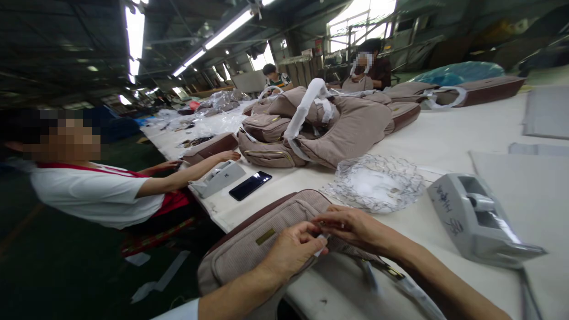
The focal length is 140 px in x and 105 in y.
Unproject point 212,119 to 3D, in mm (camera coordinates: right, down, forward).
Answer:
(-602, -451, 1192)

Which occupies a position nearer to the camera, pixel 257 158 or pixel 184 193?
pixel 257 158

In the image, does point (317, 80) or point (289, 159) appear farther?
point (289, 159)

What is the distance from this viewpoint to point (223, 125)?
42.21 inches

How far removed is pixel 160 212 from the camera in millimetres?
762

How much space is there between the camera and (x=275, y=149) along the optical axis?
588 mm

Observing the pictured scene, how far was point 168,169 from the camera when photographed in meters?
0.875

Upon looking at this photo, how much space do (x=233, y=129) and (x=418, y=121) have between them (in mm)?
1095

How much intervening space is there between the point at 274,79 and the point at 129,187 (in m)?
2.239

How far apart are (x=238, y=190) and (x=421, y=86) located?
141.1cm

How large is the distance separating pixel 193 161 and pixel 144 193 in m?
0.276

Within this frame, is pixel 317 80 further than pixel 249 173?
No

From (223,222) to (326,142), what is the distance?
19.23 inches

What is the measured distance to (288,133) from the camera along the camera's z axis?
0.415 metres

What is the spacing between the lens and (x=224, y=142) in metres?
0.827

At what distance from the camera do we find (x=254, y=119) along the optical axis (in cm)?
72.3

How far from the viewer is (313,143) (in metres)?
0.495

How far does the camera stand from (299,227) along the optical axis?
262 mm

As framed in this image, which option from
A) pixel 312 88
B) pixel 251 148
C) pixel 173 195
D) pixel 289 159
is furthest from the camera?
pixel 173 195

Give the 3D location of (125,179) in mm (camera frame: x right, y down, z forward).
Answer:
(-593, 96, 544)

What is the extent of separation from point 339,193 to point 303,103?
1.205 ft

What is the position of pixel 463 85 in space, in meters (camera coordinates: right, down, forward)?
(1.014, -0.561, 0.773)

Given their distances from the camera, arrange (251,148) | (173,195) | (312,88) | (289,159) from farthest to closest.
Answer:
(173,195) > (251,148) > (289,159) > (312,88)
